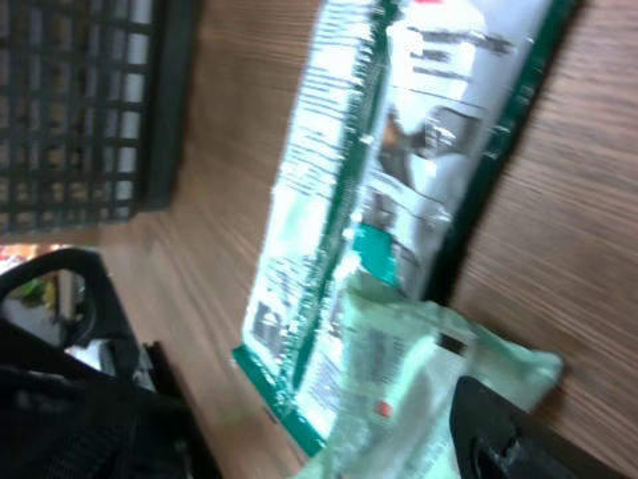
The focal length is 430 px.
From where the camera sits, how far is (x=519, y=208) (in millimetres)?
166

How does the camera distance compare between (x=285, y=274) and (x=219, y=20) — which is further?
(x=219, y=20)

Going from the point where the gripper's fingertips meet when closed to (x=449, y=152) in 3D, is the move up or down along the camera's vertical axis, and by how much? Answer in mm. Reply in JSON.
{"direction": "up", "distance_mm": 69}

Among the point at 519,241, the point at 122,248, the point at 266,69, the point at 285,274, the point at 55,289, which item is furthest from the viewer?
the point at 55,289

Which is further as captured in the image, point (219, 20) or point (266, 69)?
point (219, 20)

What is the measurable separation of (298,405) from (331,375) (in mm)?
41

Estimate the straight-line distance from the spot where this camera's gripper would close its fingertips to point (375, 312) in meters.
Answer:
0.072

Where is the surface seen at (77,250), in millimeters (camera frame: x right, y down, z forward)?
(-827, 39, 1423)

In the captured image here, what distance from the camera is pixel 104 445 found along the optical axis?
0.077m

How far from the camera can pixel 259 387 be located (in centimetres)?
28.7

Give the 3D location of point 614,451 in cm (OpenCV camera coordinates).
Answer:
(9.5, 6.8, 14.4)

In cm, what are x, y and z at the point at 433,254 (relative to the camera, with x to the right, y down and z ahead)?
(4.6, 0.6, 17.8)

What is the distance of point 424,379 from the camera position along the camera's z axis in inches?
6.13

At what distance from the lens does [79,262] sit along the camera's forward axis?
1412 millimetres

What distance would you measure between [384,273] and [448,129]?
2.66 inches

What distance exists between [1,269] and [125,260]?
1923mm

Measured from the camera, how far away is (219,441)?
0.389m

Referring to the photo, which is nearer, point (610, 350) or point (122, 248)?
point (610, 350)

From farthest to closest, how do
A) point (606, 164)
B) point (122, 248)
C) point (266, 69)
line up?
1. point (122, 248)
2. point (266, 69)
3. point (606, 164)

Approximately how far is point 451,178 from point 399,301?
52mm

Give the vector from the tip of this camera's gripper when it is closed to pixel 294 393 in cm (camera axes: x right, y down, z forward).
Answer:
(-1.0, 6.0, 17.2)

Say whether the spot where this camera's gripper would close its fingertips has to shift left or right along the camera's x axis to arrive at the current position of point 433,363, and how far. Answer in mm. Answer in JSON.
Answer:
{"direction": "right", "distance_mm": 46}

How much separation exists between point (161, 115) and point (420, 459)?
402 mm

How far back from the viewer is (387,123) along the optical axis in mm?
201

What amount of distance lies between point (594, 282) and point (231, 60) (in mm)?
308

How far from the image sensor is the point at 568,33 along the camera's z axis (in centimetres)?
15.1

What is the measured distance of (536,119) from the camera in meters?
0.161
